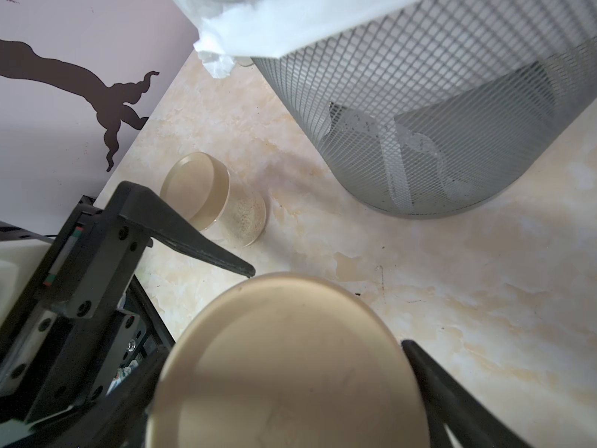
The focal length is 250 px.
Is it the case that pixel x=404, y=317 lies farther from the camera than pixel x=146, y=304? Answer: no
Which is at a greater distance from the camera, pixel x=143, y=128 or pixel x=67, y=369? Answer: pixel x=143, y=128
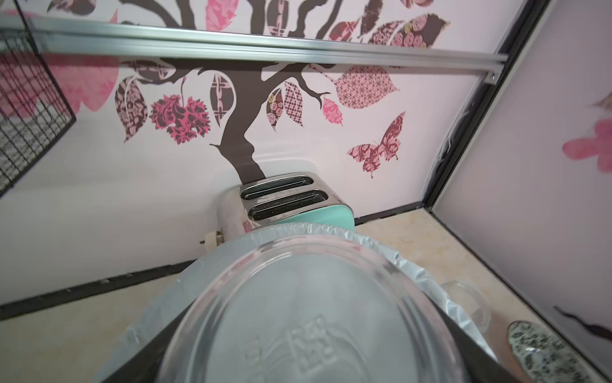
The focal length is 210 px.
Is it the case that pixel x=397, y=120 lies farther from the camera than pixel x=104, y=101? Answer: yes
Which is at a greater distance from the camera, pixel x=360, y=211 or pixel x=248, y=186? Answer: pixel x=360, y=211
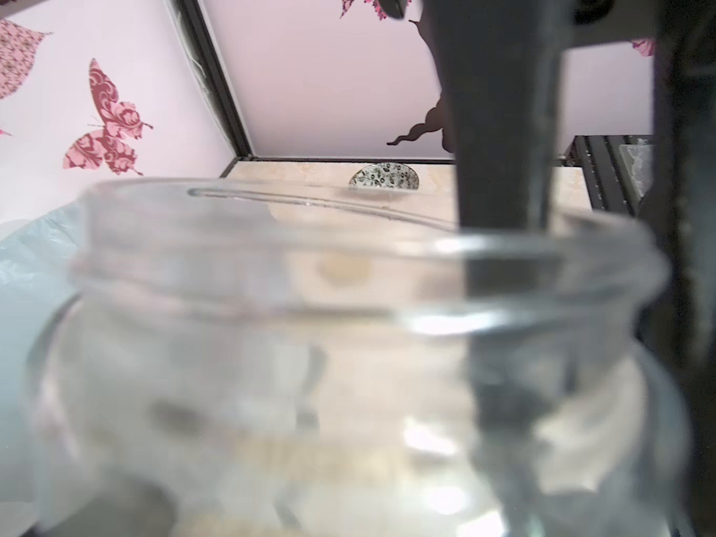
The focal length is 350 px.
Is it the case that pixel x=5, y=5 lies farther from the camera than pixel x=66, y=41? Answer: no
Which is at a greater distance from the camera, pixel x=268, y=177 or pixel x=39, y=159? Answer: pixel x=268, y=177
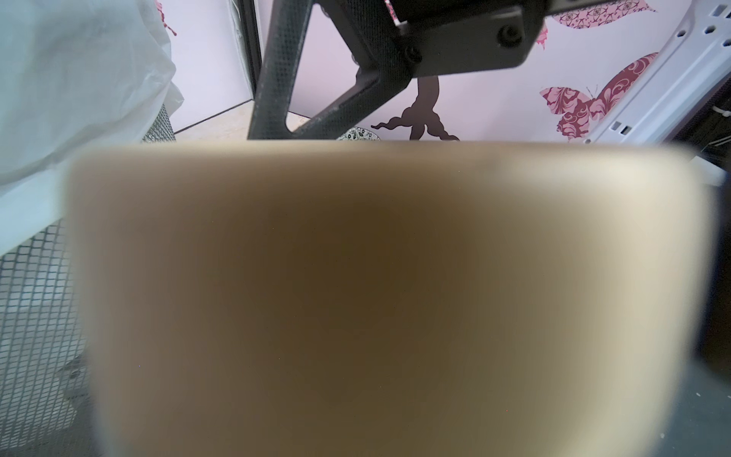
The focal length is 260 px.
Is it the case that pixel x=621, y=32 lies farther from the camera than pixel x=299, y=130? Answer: yes
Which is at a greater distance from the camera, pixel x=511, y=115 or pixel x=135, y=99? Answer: pixel x=511, y=115
